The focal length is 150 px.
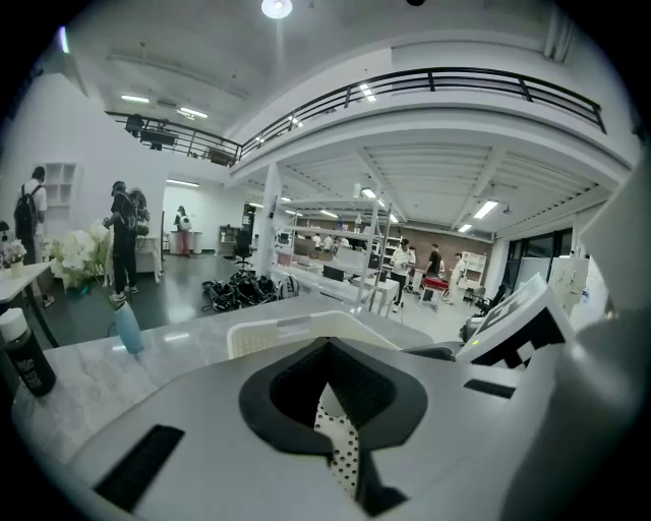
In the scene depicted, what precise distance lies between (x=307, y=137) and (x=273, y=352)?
278.7cm

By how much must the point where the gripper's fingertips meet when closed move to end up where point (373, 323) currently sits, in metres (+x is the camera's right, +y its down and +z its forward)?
(0.202, 0.203, 0.512)

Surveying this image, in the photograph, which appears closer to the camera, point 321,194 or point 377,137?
point 377,137

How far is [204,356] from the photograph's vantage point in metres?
0.279

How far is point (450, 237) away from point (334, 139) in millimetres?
5250

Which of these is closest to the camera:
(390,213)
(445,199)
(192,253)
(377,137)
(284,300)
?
(284,300)

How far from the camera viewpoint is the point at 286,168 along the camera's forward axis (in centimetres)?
291.7

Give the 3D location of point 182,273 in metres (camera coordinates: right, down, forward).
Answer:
(-2.860, 0.191, 2.438)

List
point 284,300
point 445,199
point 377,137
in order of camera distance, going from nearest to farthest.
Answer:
point 284,300
point 377,137
point 445,199

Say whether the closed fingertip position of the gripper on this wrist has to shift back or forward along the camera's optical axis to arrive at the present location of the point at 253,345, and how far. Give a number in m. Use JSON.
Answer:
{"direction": "forward", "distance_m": 0.134}

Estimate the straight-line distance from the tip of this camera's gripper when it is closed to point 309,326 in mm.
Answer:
215

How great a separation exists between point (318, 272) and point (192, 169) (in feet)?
13.881

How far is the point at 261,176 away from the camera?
340.4 centimetres

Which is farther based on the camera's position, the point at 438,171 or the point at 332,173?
the point at 332,173

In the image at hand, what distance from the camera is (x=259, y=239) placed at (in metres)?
2.759

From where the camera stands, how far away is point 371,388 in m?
0.060

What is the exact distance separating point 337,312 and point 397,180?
358.0 centimetres

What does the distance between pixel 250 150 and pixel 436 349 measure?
16.818ft

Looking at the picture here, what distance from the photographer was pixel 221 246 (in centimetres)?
450.1

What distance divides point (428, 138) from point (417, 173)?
1350 millimetres

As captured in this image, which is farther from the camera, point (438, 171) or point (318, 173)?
point (318, 173)

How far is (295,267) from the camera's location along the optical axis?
132.05 inches

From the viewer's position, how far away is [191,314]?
142.4 cm

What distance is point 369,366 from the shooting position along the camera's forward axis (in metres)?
0.064

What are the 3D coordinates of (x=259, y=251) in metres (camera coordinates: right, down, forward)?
(-1.233, -0.224, 2.779)

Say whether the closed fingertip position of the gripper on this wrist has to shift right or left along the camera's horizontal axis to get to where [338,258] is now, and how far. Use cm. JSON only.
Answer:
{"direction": "right", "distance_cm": 16.0}

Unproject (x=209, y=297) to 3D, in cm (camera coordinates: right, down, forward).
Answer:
(-168.2, 49.3, 190.0)
